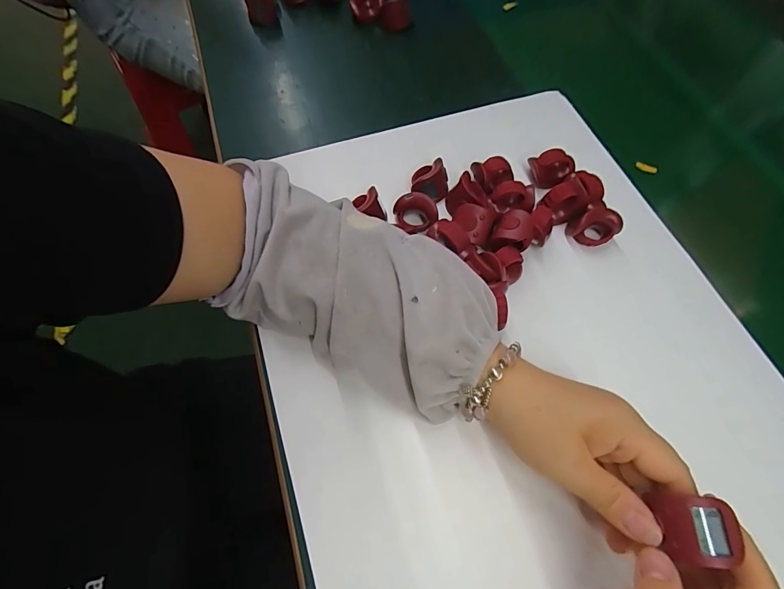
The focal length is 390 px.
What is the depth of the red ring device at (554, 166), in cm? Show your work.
Endpoints: (531, 178), (574, 160)
Real size ~ 4.4 cm
Size in pixels = sqrt((574 - 531)**2 + (178 - 160)**2) = 47 px
Depth = focal length * real size / size in pixels = 390 * 4.4 / 47 = 36.5 cm
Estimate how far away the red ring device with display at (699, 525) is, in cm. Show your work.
Endpoints: (643, 495), (742, 561)
Real size ~ 6.0 cm
Size in pixels = sqrt((742 - 643)**2 + (561 - 495)**2) = 119 px
Depth = focal length * real size / size in pixels = 390 * 6.0 / 119 = 19.7 cm
